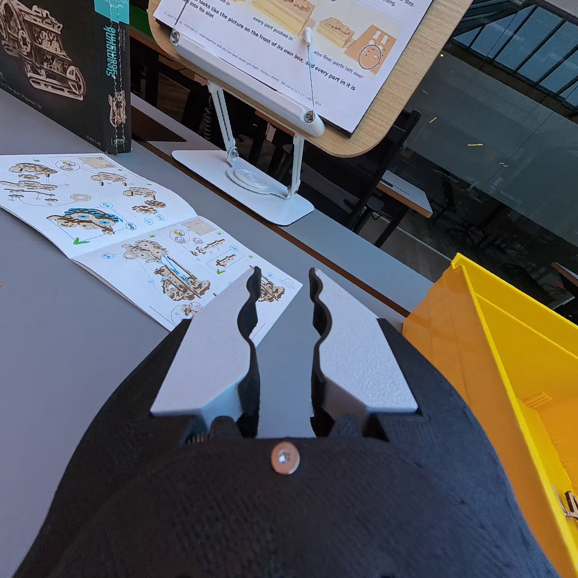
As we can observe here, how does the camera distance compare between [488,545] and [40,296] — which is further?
[40,296]

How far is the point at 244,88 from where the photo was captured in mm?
278

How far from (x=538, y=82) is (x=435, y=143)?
3.948ft

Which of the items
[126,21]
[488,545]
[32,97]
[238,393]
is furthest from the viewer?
[32,97]

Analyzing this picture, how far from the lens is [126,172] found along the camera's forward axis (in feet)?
0.981

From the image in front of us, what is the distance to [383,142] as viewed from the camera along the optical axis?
1.038 meters

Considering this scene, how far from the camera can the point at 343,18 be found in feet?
0.837

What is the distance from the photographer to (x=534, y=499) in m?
0.080

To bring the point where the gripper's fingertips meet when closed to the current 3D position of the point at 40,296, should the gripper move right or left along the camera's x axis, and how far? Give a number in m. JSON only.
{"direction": "left", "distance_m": 0.159}

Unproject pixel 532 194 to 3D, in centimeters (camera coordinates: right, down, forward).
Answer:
(326.1, -126.5, 324.1)

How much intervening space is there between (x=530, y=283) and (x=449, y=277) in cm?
506.0

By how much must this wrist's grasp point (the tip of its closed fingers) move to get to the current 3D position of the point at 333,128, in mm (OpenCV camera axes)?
(52, -171, 125)

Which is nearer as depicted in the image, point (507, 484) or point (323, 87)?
point (507, 484)

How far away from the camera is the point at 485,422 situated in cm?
11.5

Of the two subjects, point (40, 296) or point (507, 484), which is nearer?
point (507, 484)

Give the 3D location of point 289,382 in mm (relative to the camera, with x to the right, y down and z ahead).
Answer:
(1, 72, 186)

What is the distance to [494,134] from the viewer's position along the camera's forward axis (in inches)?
125.41

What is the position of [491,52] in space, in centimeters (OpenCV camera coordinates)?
(253.7, -296.7, 303.9)

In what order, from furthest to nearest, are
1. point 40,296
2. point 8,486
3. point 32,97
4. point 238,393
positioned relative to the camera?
point 32,97 > point 40,296 > point 8,486 > point 238,393

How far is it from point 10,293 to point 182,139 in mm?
420

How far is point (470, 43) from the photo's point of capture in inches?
120.80

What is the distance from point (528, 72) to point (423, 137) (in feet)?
4.105

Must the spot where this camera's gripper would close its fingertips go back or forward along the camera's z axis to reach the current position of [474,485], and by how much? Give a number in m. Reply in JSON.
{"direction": "back", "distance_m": 0.104}

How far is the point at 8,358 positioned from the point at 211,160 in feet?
1.334

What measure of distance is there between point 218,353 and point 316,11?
0.370 meters

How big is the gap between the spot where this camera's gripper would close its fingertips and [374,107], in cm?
23.5

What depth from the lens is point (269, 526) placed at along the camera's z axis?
0.041 meters
